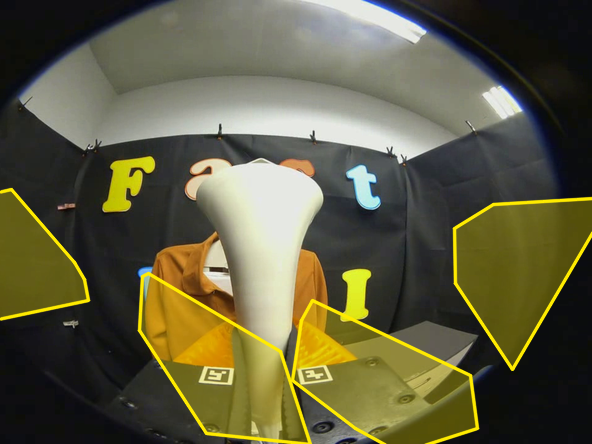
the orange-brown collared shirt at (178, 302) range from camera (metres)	0.347
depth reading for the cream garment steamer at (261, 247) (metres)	0.099
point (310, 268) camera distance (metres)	0.456
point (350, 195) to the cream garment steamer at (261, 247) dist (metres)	0.942
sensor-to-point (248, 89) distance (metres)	1.093
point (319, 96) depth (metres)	1.253
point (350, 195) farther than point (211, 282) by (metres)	0.611
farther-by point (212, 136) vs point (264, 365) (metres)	0.805
